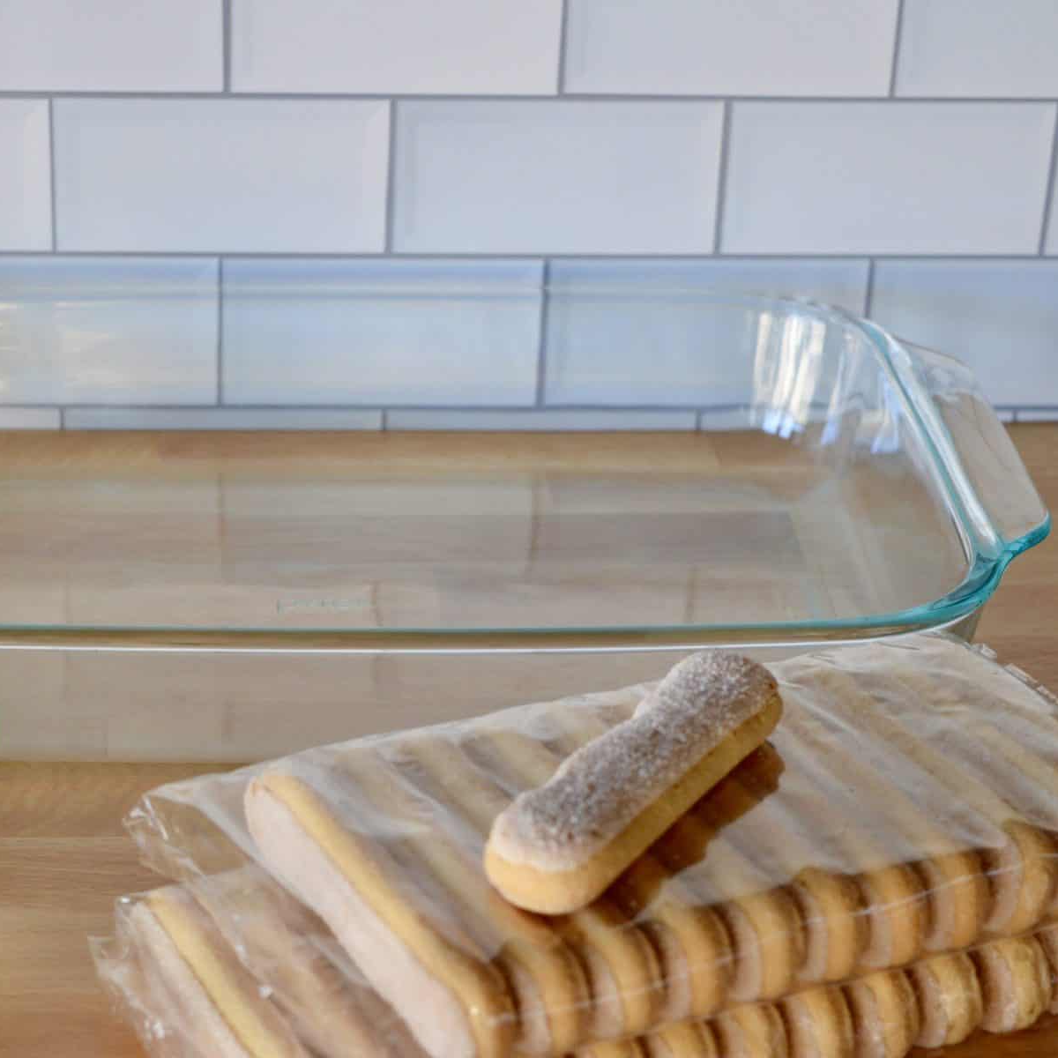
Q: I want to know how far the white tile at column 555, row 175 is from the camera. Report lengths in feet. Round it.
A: around 4 feet
